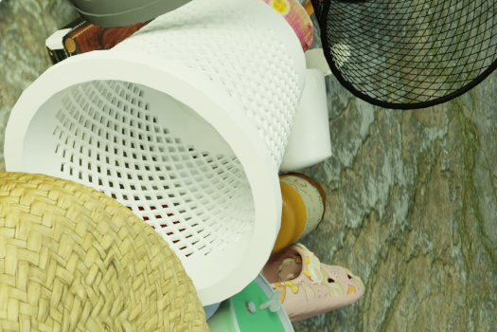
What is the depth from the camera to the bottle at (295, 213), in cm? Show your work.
Edge pixels: (285, 173), (277, 253)
True size across the view ≈ 8.2 cm
Apparent size = √((285 − 277)² + (253 − 173)²) = 80 px
Focal length ≈ 870 px
Distance = focal length × true size / apparent size = 870 × 8.2 / 80 = 89.2 cm
